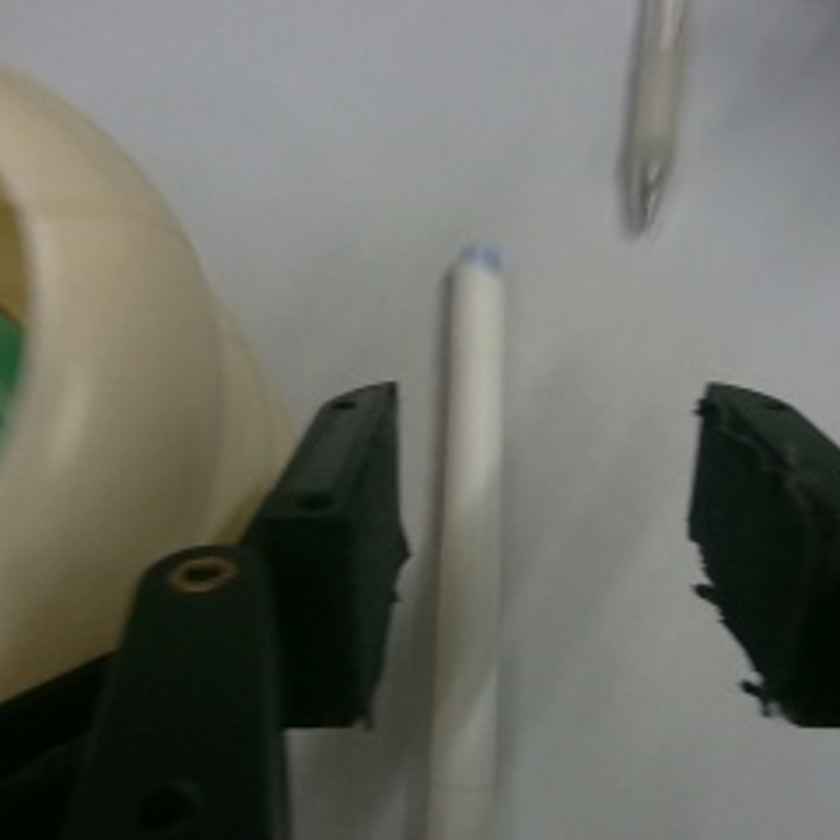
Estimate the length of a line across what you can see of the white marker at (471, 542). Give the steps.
Real size ≈ 1.2 cm
Edges: (443, 541), (499, 544)
Size in the image = √((499 − 443)² + (544 − 541)²) = 56 px
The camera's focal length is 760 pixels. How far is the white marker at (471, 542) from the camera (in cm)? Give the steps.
Distance from the camera = focal length × real size ÷ size in the image = 760 × 1.2 ÷ 56 = 16.3 cm
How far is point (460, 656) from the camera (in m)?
0.159
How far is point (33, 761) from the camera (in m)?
0.062
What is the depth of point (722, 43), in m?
0.217
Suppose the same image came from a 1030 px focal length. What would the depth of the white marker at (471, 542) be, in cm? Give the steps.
Distance from the camera = focal length × real size ÷ size in the image = 1030 × 1.2 ÷ 56 = 22.1 cm
